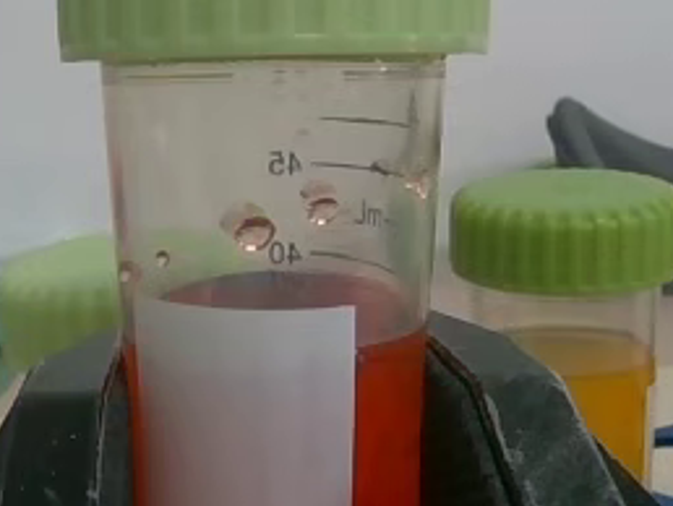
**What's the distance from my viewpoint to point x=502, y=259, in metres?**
0.156

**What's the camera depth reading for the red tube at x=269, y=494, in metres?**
0.079

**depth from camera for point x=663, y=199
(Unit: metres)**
0.162

